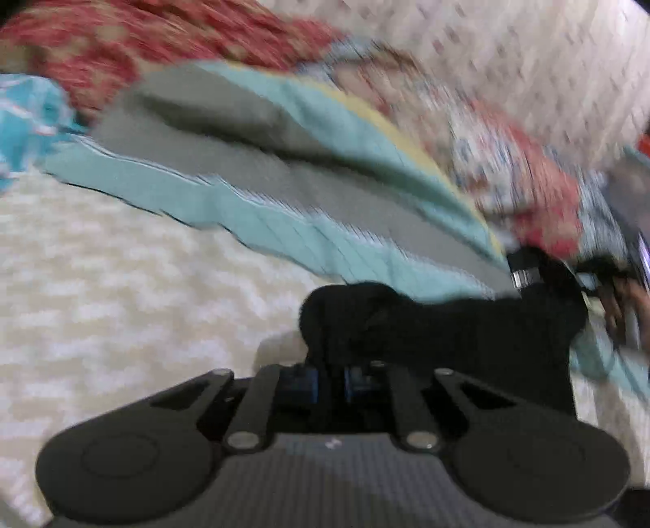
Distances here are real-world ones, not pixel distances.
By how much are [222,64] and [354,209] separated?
1.204 feet

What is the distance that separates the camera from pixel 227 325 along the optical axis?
0.639 ft

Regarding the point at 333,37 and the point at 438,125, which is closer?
the point at 438,125

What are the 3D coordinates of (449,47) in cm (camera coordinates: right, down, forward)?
(40.5, -79.7, 75.8)

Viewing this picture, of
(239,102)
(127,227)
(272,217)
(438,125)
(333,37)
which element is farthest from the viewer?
(333,37)

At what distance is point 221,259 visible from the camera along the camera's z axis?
0.780 ft

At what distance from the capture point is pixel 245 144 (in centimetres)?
39.9

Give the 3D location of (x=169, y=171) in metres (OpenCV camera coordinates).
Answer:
(-0.196, -0.127, 0.307)

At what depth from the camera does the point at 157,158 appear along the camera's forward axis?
318mm

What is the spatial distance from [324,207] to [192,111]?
0.25 meters

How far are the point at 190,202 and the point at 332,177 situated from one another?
0.20 metres

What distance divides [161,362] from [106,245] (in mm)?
127

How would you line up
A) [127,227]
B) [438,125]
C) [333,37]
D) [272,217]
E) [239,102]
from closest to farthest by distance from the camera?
[127,227] → [272,217] → [239,102] → [438,125] → [333,37]

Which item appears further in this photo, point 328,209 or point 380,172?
point 380,172

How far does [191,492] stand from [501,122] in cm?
79.1

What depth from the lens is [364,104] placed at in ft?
1.34

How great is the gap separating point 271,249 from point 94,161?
0.27 m

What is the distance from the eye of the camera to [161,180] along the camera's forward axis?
0.29 metres

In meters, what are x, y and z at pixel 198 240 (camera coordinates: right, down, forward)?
(-0.118, -0.033, 0.245)

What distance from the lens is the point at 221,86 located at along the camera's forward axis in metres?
0.37

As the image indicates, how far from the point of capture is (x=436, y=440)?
57mm

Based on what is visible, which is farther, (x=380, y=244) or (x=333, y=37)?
(x=333, y=37)

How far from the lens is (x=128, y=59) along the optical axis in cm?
31.2
